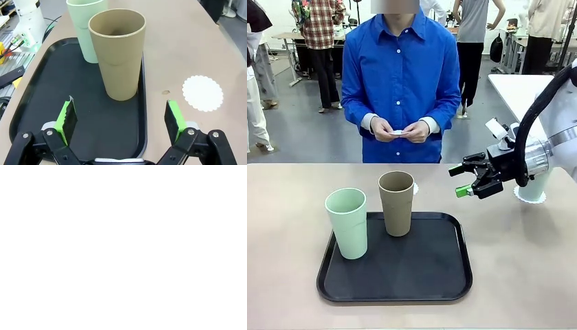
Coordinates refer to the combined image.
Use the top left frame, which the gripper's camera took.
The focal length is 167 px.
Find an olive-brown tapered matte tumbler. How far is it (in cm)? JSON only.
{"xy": [119, 54], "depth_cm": 22.7}
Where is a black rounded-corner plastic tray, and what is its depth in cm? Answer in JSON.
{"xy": [38, 95], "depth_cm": 33.3}
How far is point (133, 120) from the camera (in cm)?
28.5
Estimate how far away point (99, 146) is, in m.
0.247
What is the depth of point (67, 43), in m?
0.468
